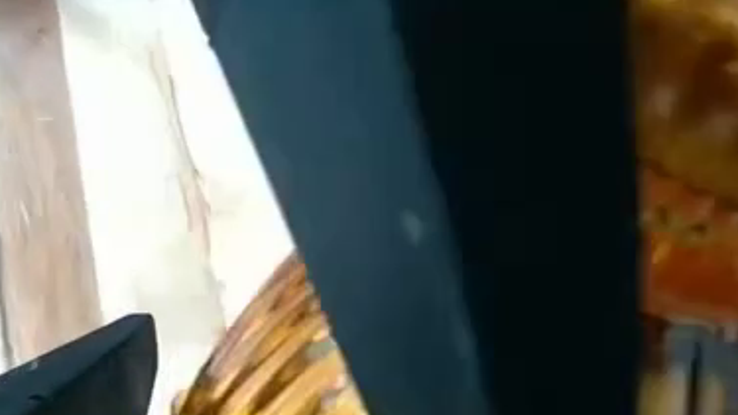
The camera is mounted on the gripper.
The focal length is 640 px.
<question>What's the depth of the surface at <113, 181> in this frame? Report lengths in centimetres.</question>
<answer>about 29.8 centimetres</answer>
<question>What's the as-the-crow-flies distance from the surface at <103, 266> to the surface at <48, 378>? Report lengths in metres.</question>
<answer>about 0.212 metres</answer>
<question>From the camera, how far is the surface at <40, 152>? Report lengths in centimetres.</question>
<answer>about 30.5 centimetres</answer>
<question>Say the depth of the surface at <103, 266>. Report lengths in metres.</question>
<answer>about 0.274 metres</answer>
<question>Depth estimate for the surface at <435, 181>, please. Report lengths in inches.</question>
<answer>about 1.5 inches</answer>
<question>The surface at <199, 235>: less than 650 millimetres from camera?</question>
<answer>yes</answer>
